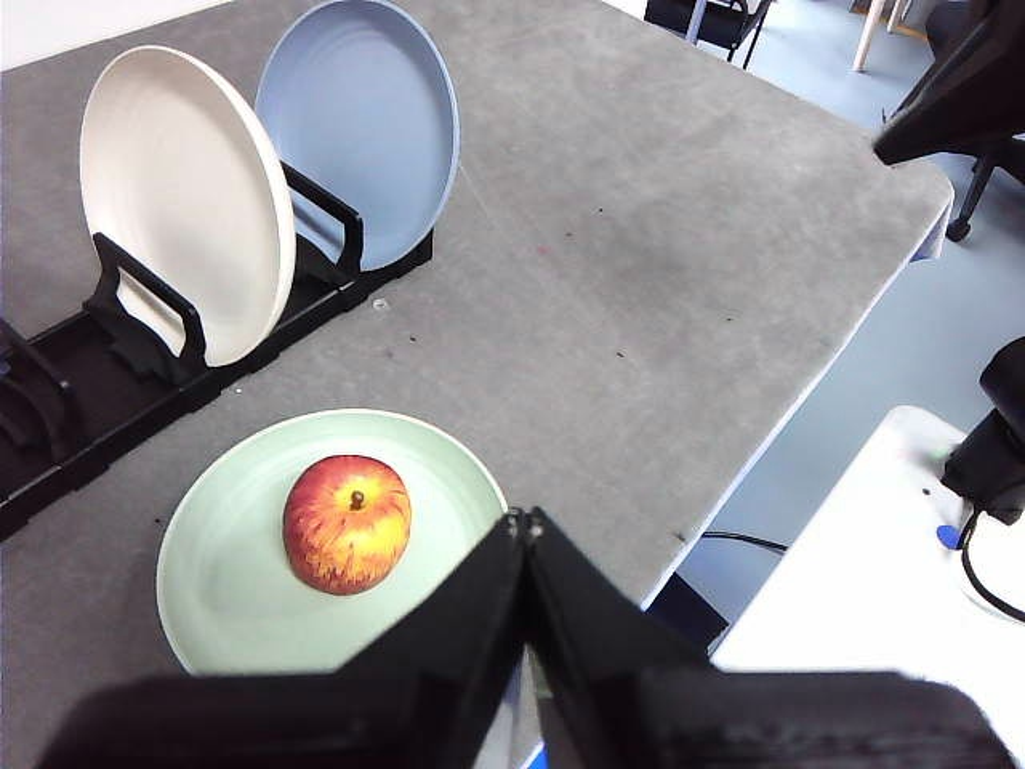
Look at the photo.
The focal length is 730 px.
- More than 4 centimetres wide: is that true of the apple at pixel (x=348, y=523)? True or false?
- True.
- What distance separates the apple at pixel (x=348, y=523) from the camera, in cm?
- 39.2 centimetres.
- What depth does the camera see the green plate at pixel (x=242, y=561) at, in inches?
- 17.0 inches.
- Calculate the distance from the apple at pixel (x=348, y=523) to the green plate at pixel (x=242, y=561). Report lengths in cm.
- 8.8 centimetres.
